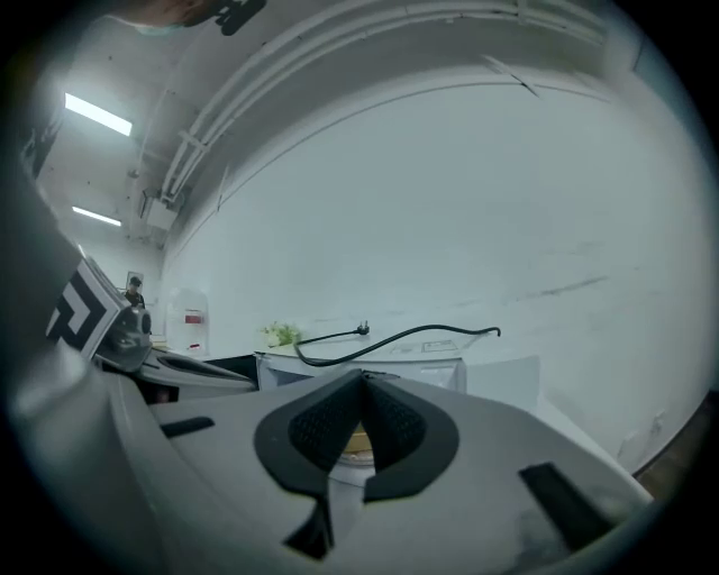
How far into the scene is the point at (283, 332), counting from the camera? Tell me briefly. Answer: 590mm, roughly.
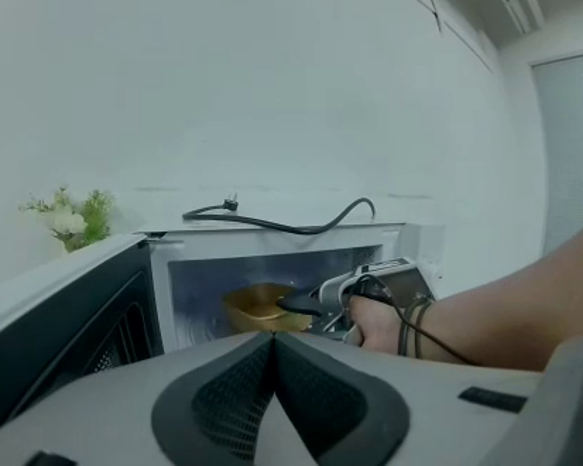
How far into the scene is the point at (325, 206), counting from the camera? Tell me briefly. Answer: 618mm, roughly.
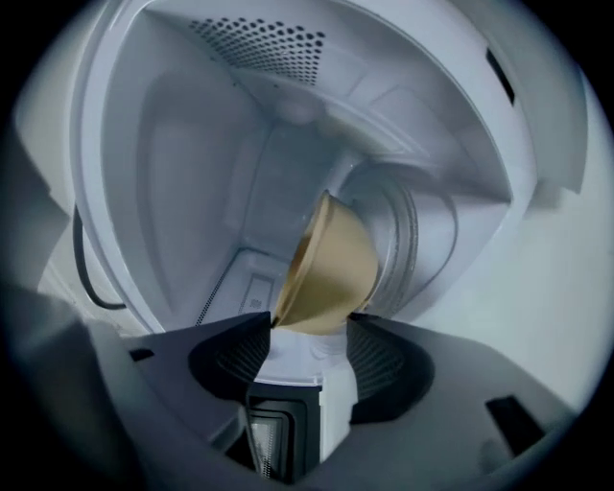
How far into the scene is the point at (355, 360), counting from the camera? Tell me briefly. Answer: 77mm, roughly.
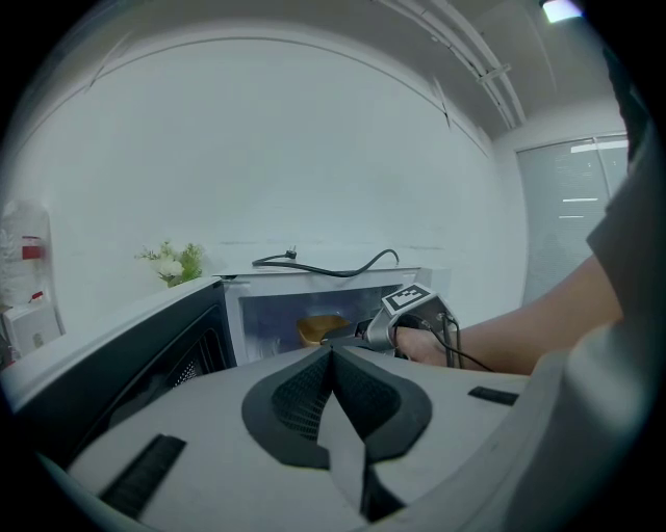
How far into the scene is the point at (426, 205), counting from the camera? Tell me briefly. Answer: 725mm, roughly.
